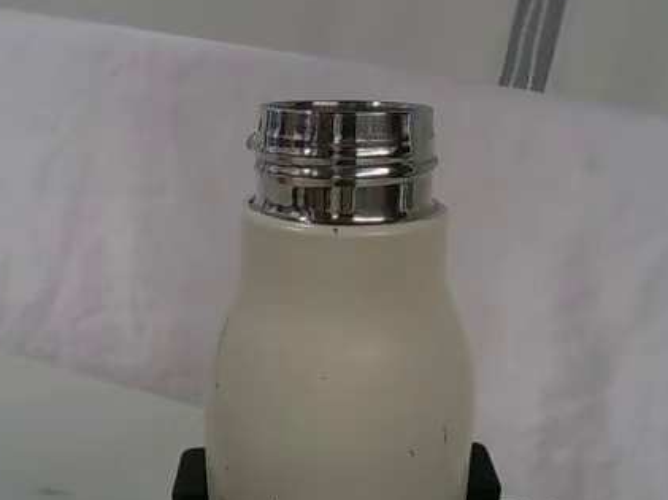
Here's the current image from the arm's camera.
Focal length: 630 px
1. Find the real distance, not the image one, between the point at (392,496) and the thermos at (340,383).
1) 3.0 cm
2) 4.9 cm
1)
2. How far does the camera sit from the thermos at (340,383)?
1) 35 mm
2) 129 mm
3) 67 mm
2)
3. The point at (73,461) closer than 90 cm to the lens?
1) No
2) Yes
2)
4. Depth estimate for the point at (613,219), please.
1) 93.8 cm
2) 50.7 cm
2)
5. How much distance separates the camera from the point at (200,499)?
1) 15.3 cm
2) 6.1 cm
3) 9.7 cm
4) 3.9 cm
1)
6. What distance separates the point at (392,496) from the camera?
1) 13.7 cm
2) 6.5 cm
1)
